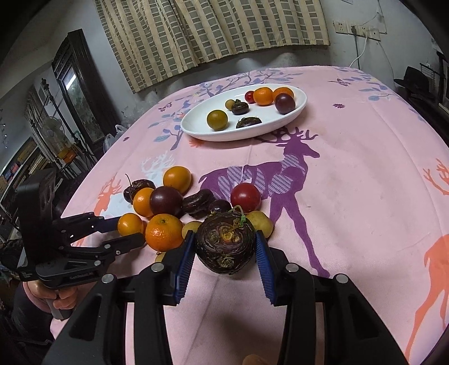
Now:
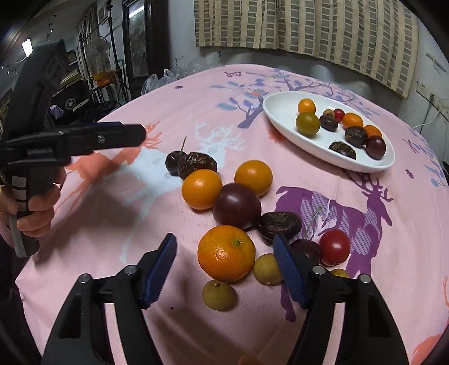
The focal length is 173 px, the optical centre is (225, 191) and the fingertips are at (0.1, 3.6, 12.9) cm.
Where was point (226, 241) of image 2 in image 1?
[156, 222]
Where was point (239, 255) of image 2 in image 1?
[165, 227]
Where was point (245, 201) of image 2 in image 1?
[167, 195]
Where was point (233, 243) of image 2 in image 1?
[160, 222]
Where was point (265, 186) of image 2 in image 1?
[184, 181]
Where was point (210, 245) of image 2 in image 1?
[148, 230]
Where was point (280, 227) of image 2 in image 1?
[193, 201]
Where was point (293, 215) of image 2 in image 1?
[202, 190]
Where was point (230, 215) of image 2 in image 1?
[159, 208]
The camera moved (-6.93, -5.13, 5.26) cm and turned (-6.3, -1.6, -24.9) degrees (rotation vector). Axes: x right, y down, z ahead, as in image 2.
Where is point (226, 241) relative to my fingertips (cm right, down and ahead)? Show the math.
Match in image 1: (156, 222)
Lens distortion: small
Corrected for the turn = (156, 222) rotated by (6.3, 1.6, 24.9) degrees = (159, 173)
Parallax in y = 173 - 241 = -68 px
Pixels from centre = 173 - 191 = -18 px
Depth = (focal length * move down - pixels from centre * move ahead) / parallax = (173 * (-5.13) - (-18) * 5.26) / (-68) = (-887.49 - (-94.68)) / (-68) = -792.81 / (-68) = 11.7 cm
Right of the camera = (x - centre x) * depth / focal length = (226 - 225) * 11.7 / 173 = 0.1 cm
Down from the camera = (y - centre y) * depth / focal length = (241 - 191) * 11.7 / 173 = 3.4 cm
From the fingertips = (right, down, depth) - fingertips = (0.1, 3.4, 11.7) - (0.1, 3.6, 12.9) = (0.0, -0.2, -1.2) cm
Is that point where the fingertips would close? yes
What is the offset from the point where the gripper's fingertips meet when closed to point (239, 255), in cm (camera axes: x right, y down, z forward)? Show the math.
Match in image 1: (165, 227)
Lens distortion: too large to triangulate
Depth ~ 10.9 cm
Right of the camera ~ 0.9 cm
Down from the camera ~ 4.3 cm
From the fingertips = (right, down, depth) - fingertips = (0.9, 4.3, 10.9) - (0.1, 3.6, 12.9) = (0.8, 0.7, -2.0) cm
Is that point where the fingertips would close? yes
